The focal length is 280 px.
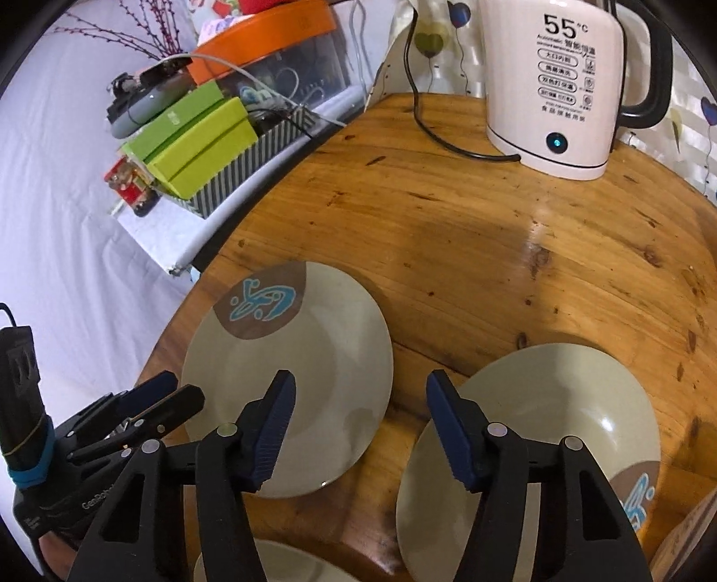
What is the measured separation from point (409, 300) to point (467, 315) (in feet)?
0.121

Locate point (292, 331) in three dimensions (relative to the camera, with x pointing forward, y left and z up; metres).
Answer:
(0.169, 0.041, -0.017)

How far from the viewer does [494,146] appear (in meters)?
0.224

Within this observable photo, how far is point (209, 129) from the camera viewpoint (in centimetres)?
26.9

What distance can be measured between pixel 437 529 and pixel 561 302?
5.71 inches

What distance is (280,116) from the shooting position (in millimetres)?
331

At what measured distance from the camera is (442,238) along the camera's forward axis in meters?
0.183

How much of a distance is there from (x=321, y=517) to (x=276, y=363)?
98mm

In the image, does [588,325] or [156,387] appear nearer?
[588,325]

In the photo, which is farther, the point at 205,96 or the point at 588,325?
the point at 205,96

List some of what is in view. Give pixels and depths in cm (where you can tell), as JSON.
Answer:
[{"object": "kettle", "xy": [563, 85]}, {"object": "round wooden tabletop", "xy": [515, 250], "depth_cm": 16.3}]

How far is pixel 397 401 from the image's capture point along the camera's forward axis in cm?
14.1

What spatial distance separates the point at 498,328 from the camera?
0.143 meters

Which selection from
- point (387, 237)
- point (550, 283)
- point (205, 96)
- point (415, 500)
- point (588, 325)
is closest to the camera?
point (415, 500)

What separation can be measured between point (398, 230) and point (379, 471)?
16.1cm

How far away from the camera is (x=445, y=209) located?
196 millimetres

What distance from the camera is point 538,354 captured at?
0.112 metres

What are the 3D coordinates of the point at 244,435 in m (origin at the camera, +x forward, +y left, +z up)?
(0.072, 0.034, -0.040)
